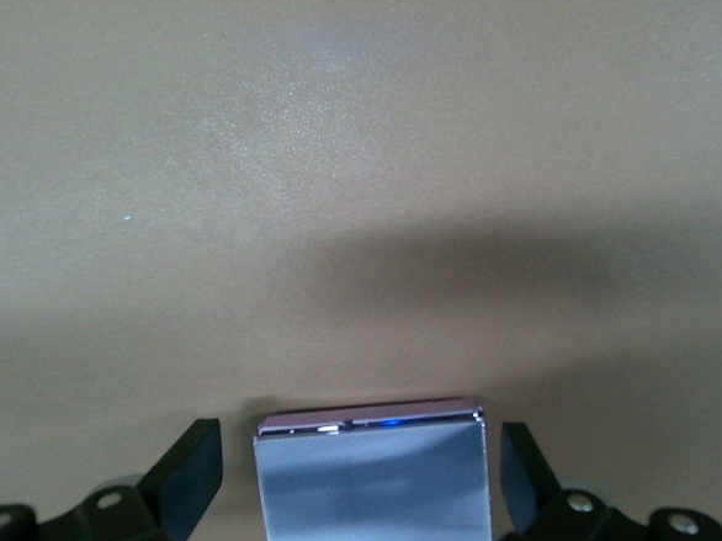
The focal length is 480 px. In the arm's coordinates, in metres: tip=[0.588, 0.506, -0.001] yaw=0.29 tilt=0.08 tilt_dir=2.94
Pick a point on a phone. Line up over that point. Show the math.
Phone: at (387, 479)
Spot straight below the gripper: (365, 434)
Error right in the image ≈ 0.009 m
Error up in the image ≈ -0.009 m
Image right, in the arm's axes = (cos(yaw), sin(yaw)) = (cos(0.29), sin(0.29)) = (0.958, 0.286)
Image up, in the arm's axes = (-sin(yaw), cos(yaw)) = (-0.286, 0.958)
Move = error right · image right + error up · image up = 0.009 · (0.958, 0.286) + (-0.009) · (-0.286, 0.958) = (0.011, -0.006) m
Goal = tip + move = (0.588, 0.506) + (0.011, -0.006) = (0.599, 0.500) m
Distance to move = √(0.011² + (-0.006)²) = 0.013 m
Lined up already (within 0.02 m)? 0.013 < 0.02, so yes
